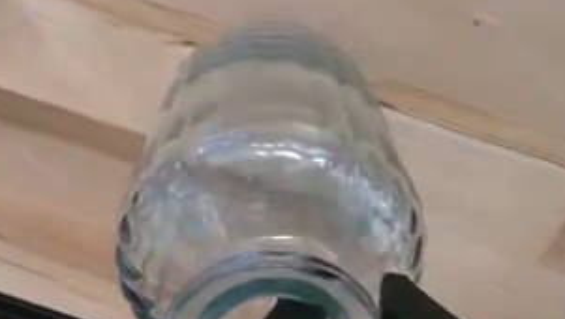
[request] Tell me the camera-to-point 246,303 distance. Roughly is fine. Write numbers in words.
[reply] ninety-six millimetres
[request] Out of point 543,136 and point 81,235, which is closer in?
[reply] point 543,136
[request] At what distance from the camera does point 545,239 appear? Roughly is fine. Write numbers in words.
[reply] one hundred ninety-two millimetres
